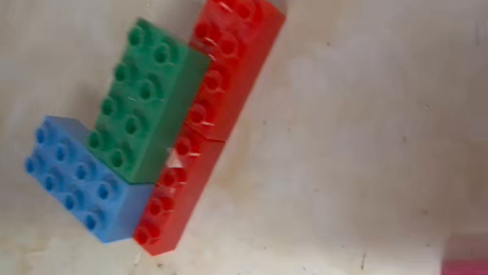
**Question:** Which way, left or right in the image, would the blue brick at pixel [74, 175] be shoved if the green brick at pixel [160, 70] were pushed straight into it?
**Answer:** left

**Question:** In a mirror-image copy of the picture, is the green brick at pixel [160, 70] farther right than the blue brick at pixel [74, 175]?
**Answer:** no

